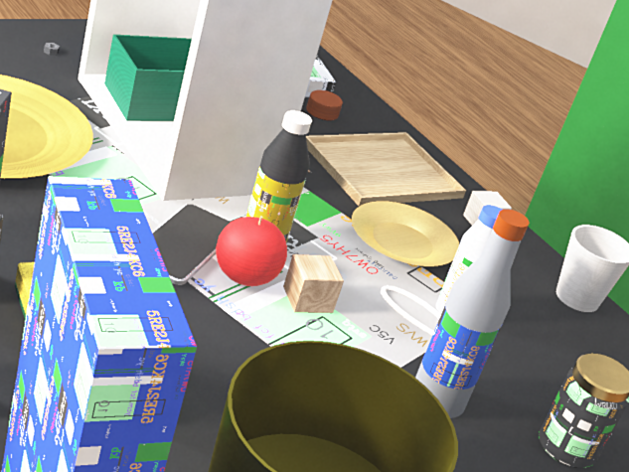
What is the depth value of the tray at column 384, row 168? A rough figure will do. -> Roughly 1.6 metres.
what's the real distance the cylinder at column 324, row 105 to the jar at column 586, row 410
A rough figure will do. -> Roughly 0.7 metres.
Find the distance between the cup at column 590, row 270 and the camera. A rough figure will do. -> Roughly 1.4 metres.
